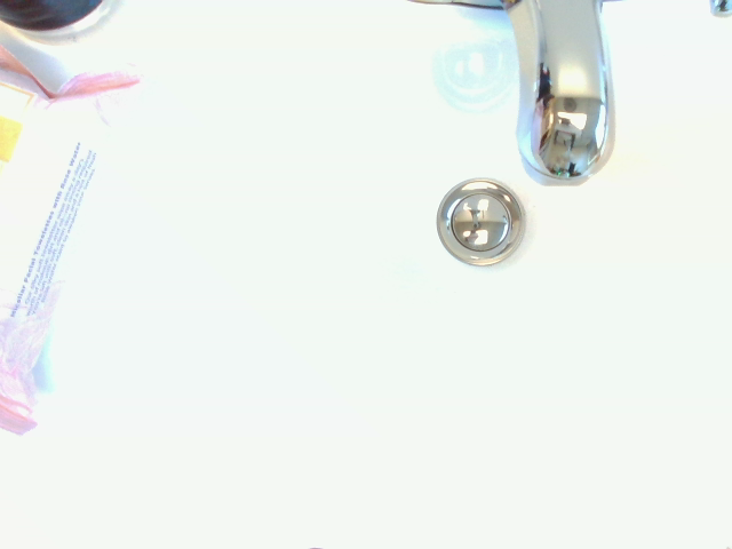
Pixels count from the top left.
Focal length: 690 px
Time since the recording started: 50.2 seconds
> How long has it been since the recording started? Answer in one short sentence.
It has been 50.2 seconds since the recording started.
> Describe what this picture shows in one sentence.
A bright white sink area is seen from above, with a shiny metal tap, a round metal drain and a packet of facial towelettes at the left edge.
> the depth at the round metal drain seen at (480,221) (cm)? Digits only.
43.9
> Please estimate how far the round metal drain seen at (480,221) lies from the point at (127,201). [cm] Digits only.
22.9
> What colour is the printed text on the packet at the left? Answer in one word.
Blue
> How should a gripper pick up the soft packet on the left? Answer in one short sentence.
Pinch it gently so that the soft wrapping isn't torn or crushed.
